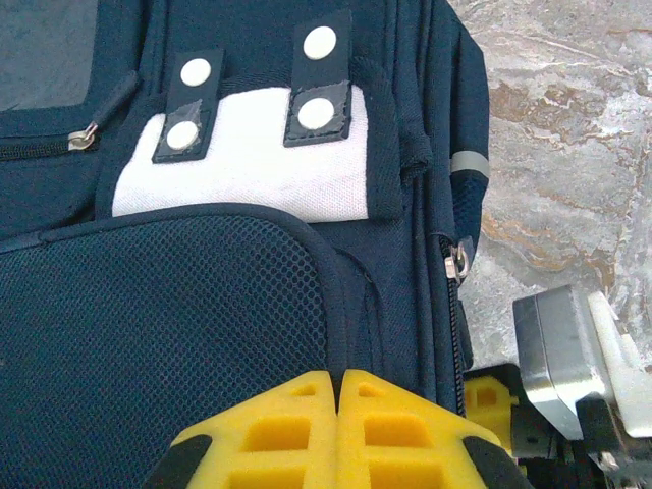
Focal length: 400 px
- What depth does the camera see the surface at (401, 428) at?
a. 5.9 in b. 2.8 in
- b. 2.8 in
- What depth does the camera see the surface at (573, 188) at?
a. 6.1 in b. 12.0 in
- b. 12.0 in
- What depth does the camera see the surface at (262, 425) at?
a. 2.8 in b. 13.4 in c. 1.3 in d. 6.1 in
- a. 2.8 in
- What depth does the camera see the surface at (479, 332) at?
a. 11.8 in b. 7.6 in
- a. 11.8 in
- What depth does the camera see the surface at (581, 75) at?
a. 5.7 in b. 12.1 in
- b. 12.1 in
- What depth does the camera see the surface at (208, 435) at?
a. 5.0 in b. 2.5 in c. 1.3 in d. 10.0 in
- b. 2.5 in
